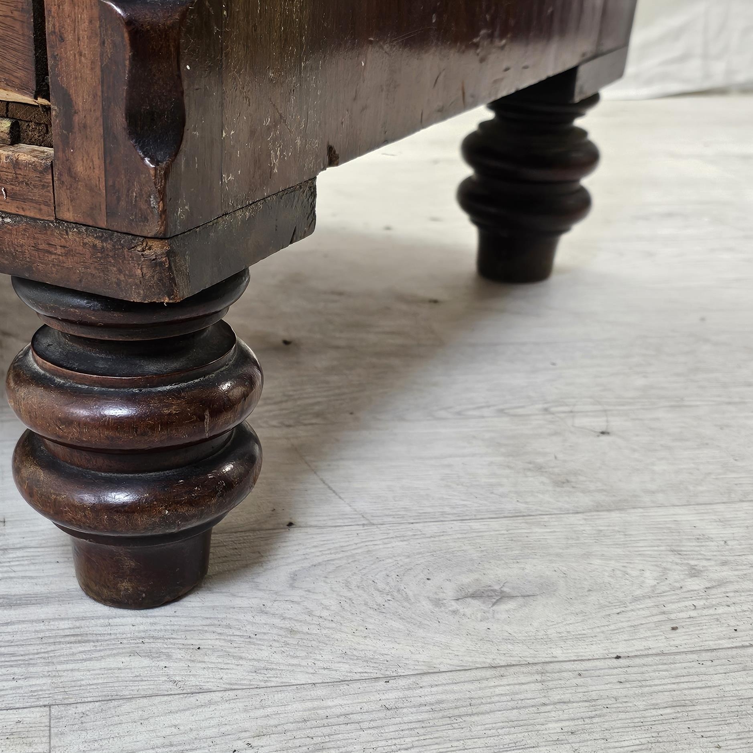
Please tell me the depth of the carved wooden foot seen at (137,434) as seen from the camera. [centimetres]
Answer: 69.3 cm
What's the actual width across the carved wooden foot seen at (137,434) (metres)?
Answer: 0.105 m
